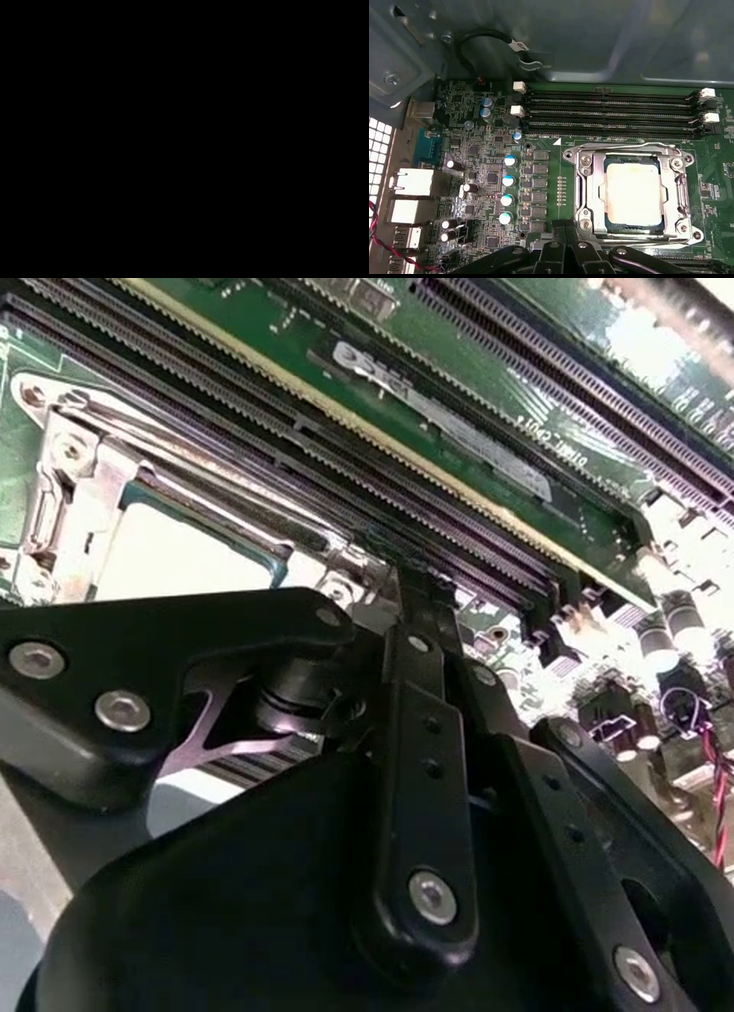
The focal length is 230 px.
Operator: I need the actual distance from the cpu at 634,191 to the spot at 564,185, not the on-screen one. Roughly is fine.
Robot: 5 cm.
Operator: I want to know how far the cpu at 634,191 is from the camera. Roughly is fine.
Robot: 16 cm.
Operator: Which is farther out, the spot at 619,262 or the spot at 404,130?
Robot: The spot at 404,130.
Operator: Say how far the spot at 404,130 is from the spot at 605,54. Roughly is fine.
Robot: 15 cm.
Operator: Is the spot at 605,54 less than 32 cm out from the lens? Reply YES or NO.
Robot: YES.
Operator: Tell me the distance from the viewpoint to the spot at 564,185. Roughly is fine.
Robot: 17 cm.
Operator: Is the spot at 386,10 nearer the camera than the spot at 687,110, or is it the reverse?
Robot: The spot at 386,10.
Operator: depth from camera for the spot at 592,116
Roughly is fine.
Robot: 18 cm.
